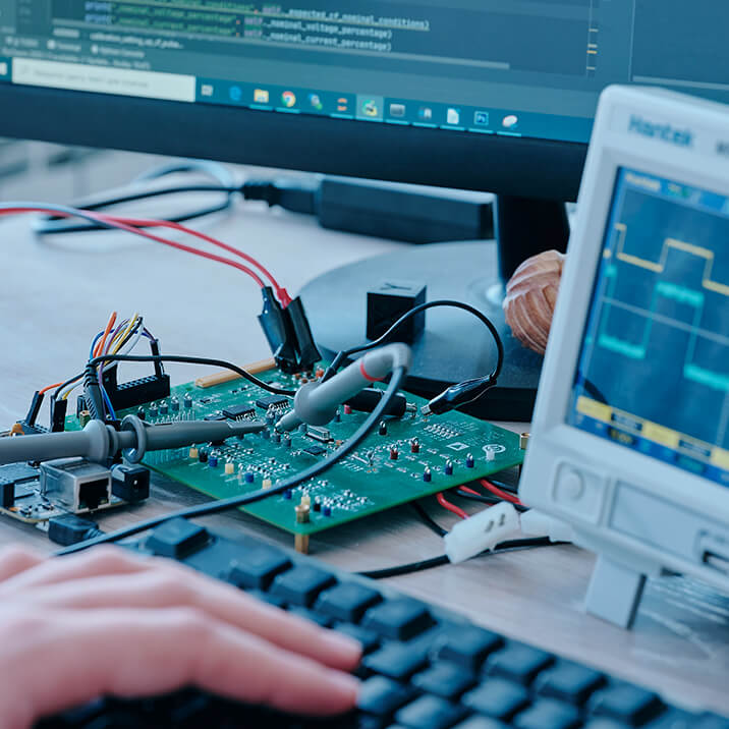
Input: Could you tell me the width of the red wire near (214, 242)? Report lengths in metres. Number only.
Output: 0.003
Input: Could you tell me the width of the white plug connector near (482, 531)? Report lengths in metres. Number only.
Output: 0.012
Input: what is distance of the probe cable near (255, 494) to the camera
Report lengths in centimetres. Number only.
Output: 60.5
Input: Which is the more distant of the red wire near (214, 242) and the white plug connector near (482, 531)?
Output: red wire
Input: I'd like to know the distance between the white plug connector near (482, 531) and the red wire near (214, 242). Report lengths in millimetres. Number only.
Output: 226
